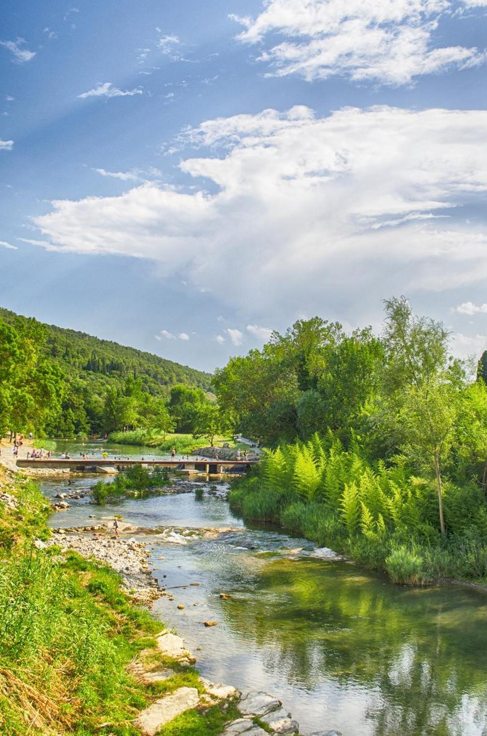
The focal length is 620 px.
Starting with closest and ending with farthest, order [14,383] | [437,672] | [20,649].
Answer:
[20,649], [437,672], [14,383]

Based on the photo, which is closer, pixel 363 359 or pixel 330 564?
pixel 330 564

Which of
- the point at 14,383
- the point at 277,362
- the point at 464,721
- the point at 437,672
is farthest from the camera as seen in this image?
the point at 277,362

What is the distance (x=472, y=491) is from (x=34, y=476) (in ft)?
147

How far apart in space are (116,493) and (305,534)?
2150cm

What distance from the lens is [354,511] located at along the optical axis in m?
29.6

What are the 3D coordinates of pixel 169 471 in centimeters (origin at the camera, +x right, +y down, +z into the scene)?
(-850, 1206, 7206)

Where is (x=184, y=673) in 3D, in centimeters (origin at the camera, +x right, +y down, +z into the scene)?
(-135, 708, 1436)

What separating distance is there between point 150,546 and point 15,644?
2105 centimetres

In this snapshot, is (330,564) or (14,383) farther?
(14,383)

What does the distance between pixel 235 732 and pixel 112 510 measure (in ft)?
108

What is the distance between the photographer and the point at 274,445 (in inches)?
2264

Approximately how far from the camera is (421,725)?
12576mm

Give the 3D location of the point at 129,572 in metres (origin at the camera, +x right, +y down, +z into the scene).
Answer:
(-4.36, 7.85, 23.84)

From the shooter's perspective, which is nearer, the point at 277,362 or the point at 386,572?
the point at 386,572

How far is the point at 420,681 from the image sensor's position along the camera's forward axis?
48.7 ft

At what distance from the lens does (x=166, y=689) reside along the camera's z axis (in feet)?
44.0

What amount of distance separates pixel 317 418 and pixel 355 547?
21028mm

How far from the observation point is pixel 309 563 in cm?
2781

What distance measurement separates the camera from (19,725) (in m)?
9.24

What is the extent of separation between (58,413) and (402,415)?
108ft

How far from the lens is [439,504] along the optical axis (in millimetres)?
27121

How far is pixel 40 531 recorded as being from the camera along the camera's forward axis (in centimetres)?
2614
